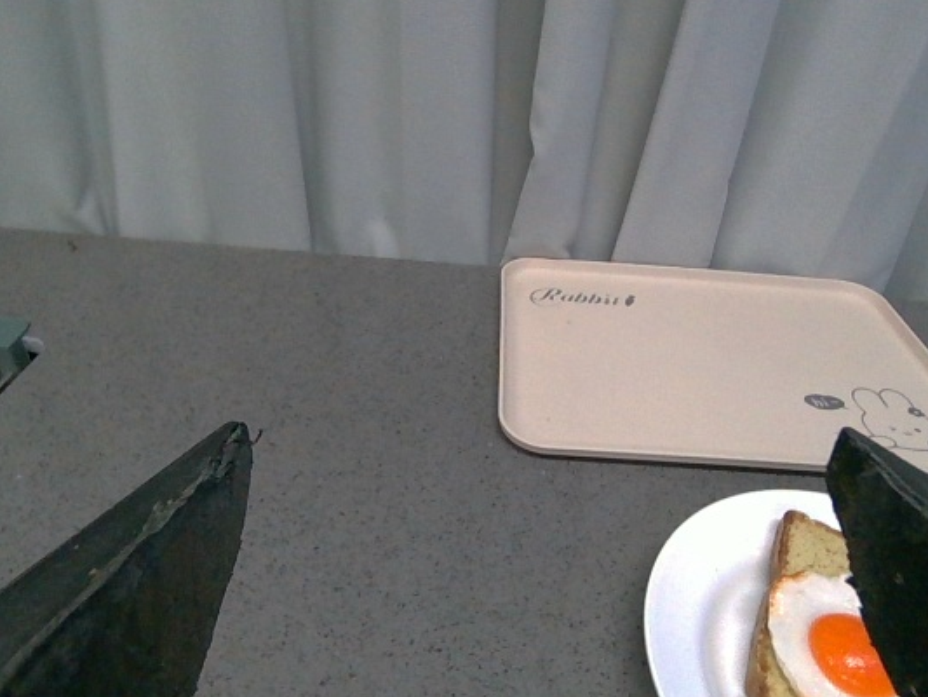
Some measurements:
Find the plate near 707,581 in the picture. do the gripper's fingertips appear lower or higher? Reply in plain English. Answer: The gripper's fingertips are higher in the picture.
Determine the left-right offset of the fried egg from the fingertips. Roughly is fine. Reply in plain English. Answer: Measured sideways from the fingers, the position of the fried egg is 16 centimetres to the right.
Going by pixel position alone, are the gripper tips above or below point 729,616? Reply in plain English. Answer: The gripper tips appear above point 729,616 in the frame.
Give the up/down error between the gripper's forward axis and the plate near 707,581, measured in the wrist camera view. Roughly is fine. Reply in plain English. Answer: The tool-frame vertical offset from the gripper line to the plate near 707,581 comes out to 25 centimetres down.
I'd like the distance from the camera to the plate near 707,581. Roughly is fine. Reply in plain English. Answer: From the lens, the plate near 707,581 is about 39 centimetres away.
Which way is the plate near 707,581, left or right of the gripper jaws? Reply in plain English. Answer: To bring the tool in line with the plate near 707,581, nudge it right.
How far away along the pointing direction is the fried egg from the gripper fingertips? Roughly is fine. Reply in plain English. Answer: Counting only the direction the gripper points, the fried egg is ahead of the jaw tips by 13 centimetres.
